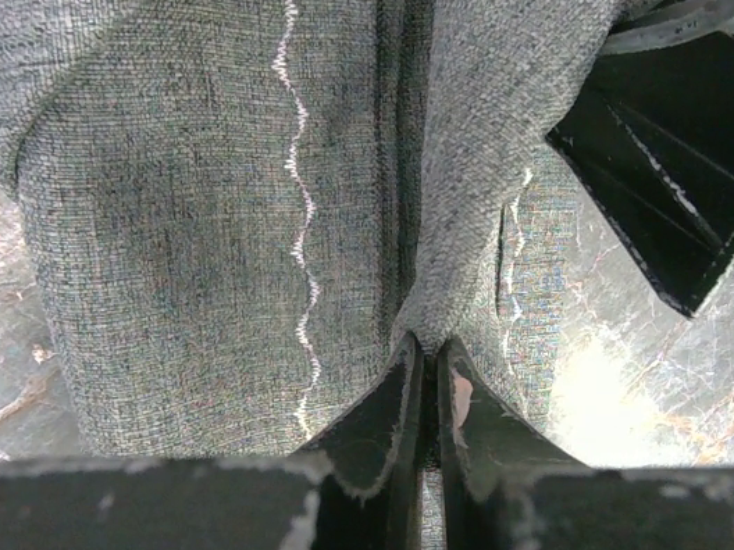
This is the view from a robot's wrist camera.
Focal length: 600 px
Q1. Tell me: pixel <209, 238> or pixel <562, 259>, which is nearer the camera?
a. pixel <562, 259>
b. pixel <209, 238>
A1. b.

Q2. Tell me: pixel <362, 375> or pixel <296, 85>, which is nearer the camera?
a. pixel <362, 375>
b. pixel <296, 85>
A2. b.

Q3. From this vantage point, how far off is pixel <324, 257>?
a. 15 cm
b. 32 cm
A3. a.

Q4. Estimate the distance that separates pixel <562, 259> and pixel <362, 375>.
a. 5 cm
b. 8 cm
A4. b.

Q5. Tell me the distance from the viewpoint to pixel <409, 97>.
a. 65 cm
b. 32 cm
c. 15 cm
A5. c.

